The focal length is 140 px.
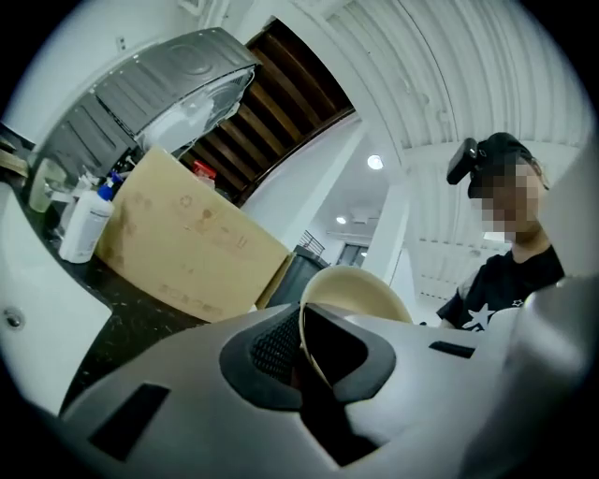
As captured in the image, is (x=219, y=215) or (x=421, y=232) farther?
(x=421, y=232)

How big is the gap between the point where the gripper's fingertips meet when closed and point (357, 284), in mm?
60

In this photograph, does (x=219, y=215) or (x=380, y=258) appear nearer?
(x=219, y=215)

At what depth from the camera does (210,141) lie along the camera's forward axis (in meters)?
1.486

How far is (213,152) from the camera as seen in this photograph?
1680 millimetres

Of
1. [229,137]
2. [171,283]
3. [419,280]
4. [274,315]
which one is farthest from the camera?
[419,280]

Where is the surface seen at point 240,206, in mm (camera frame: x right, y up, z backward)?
(-955, 490, -2125)

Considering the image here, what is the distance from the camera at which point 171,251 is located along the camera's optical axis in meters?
0.290

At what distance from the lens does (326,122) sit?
1315 mm

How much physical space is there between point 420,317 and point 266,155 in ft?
19.077

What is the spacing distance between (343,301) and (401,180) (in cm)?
192.2

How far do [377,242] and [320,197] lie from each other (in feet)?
2.777

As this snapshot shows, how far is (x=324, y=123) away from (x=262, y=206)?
1.177m

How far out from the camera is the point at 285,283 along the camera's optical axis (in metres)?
0.935

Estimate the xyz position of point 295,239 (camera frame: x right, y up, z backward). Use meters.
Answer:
(-0.026, -0.011, -0.759)

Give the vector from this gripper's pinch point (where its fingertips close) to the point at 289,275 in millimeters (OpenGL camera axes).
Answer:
(-80, -214, -845)

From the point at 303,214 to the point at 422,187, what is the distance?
1933mm

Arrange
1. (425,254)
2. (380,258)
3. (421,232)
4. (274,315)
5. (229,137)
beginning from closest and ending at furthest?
(274,315), (380,258), (229,137), (421,232), (425,254)

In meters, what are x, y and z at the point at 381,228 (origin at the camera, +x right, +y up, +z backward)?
(0.852, 0.087, -1.364)

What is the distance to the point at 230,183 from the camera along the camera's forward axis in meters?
2.014

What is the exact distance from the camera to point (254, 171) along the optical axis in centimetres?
190.4

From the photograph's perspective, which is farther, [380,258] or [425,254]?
[425,254]

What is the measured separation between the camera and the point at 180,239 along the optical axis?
29.9 cm

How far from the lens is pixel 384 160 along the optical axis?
1373mm

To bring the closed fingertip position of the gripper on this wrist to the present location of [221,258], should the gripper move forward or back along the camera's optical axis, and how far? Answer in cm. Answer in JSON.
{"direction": "forward", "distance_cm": 26.0}

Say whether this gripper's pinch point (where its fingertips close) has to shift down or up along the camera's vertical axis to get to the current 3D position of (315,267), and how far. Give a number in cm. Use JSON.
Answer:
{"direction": "down", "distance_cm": 17.2}

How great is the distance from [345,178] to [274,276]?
100.77 inches
